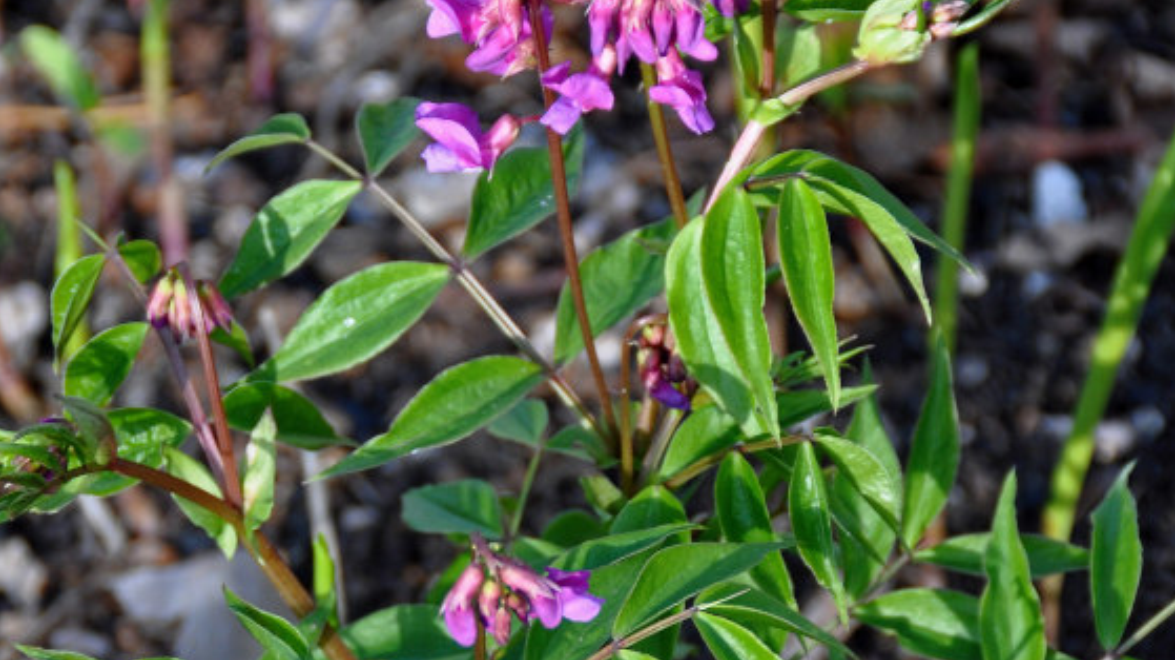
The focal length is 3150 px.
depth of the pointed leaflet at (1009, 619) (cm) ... 53.4
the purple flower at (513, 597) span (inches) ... 0.9
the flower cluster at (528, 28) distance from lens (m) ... 0.469
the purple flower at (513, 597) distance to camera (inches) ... 18.1
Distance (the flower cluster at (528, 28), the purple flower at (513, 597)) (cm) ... 8.6
